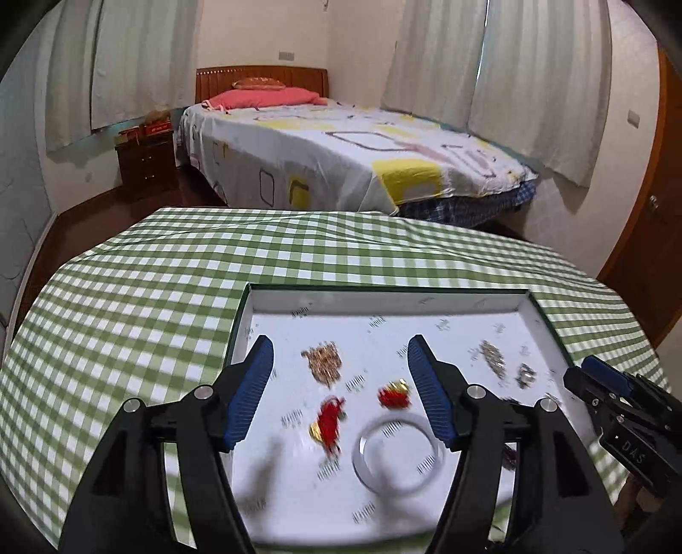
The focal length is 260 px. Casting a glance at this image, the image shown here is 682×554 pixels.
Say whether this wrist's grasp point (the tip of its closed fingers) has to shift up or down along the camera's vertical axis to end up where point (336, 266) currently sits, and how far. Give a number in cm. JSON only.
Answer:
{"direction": "up", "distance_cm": 4.5}

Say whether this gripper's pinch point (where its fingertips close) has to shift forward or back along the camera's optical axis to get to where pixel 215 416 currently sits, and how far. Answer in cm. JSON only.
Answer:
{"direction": "back", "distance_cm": 6.7}

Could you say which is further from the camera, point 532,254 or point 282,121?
point 282,121

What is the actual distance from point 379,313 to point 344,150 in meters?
0.398

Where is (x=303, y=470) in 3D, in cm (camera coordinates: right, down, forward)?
(-2.7, 13.6, 14.4)

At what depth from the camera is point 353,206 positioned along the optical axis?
1.646 ft

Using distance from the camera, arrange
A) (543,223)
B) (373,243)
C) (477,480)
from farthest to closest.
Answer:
(543,223) → (373,243) → (477,480)

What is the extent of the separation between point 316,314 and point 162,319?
0.541ft

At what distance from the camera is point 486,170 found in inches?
35.19

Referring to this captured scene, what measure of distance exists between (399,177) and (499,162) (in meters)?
0.977

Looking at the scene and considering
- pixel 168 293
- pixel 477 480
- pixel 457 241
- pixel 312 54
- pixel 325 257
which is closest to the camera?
pixel 477 480

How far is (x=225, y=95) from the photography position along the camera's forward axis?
1.507 meters

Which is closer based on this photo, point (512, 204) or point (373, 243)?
point (373, 243)

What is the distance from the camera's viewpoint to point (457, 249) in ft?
1.408

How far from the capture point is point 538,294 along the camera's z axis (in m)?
0.323

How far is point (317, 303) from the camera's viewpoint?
0.250 metres

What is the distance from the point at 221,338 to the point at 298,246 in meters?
0.160

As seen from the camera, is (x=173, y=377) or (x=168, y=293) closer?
(x=173, y=377)

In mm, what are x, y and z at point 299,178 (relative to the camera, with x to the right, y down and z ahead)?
(-106, -238, 615)

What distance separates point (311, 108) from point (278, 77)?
1.016m

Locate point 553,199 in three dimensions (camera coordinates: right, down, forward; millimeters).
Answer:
(1327, -471, 1194)

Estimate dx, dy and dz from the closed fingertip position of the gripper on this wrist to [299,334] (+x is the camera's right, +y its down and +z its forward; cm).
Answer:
(-3.8, 2.0, 10.6)

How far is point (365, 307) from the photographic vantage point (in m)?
0.258

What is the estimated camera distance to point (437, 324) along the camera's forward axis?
0.263 m

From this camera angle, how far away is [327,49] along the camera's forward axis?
6.638 feet

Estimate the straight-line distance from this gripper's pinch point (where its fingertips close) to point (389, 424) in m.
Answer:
0.101

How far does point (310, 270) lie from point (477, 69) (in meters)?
1.862
